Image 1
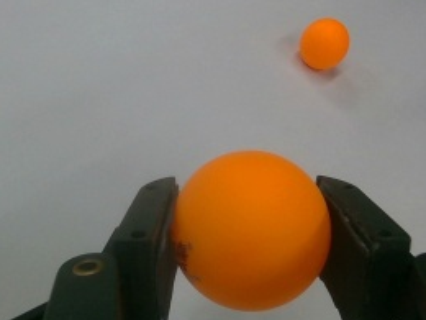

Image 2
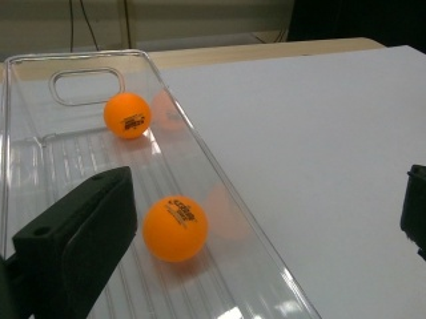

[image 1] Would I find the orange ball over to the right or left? right
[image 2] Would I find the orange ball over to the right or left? left
